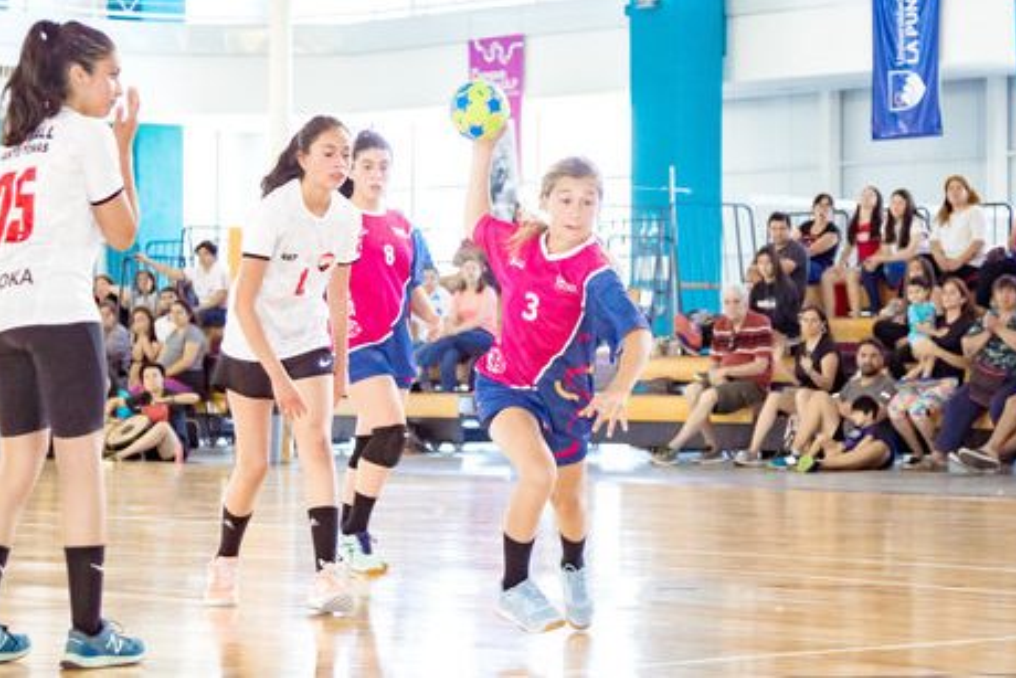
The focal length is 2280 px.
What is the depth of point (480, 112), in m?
7.680
